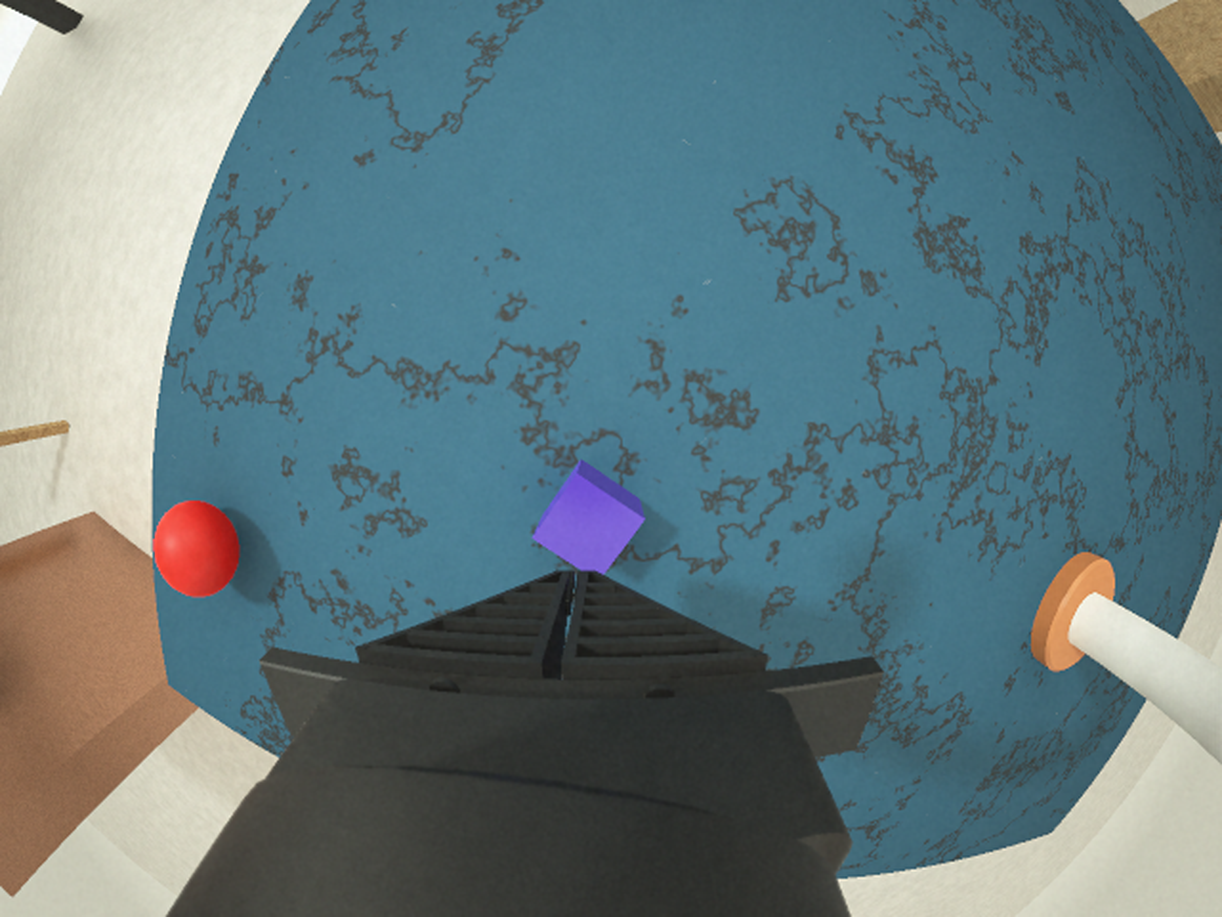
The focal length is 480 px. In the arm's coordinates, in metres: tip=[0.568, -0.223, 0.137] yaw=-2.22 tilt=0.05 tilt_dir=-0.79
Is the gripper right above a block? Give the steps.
Block: pixel (589, 520)
Going straight down, the gripper lands at: (584, 522)
Gap right in the image ~ 0.002 m
Gap up in the image ~ 0.001 m
Image right, in the arm's axes = (cos(yaw), sin(yaw)) = (cos(-2.22), sin(-2.22)) = (-0.605, -0.797)
Image up, in the arm's axes = (-sin(yaw), cos(yaw)) = (0.797, -0.605)
Move = gap right * image right + gap up * image up = 0.002 * (-0.605, -0.797) + 0.001 * (0.797, -0.605) = (0.000, -0.002) m
Target = tip + move = (0.568, -0.223) + (0.000, -0.002) = (0.568, -0.225) m
Distance to move = sqrt(0.000**2 + (-0.002)**2) = 0.002 m
Lined up (within 0.02 m)? 0.002 < 0.02, so yes
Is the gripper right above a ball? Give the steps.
Ball: pixel (197, 549)
Going straight down, the gripper lands at: (584, 522)
Gap right in the image ~ -0.194 m
Gap up in the image ~ -0.016 m
Image right, in the arm's axes = (cos(yaw), sin(yaw)) = (cos(-2.22), sin(-2.22)) = (-0.605, -0.797)
Image up, in the arm's axes = (-sin(yaw), cos(yaw)) = (0.797, -0.605)
Move = gap right * image right + gap up * image up = -0.194 * (-0.605, -0.797) + (-0.016) * (0.797, -0.605) = (0.105, 0.164) m
Target = tip + move = (0.568, -0.223) + (0.105, 0.164) = (0.673, -0.059) m
Distance to move = sqrt(0.105**2 + 0.164**2) = 0.195 m
Lined up (within 0.02 m)? 0.195 >= 0.02, so no
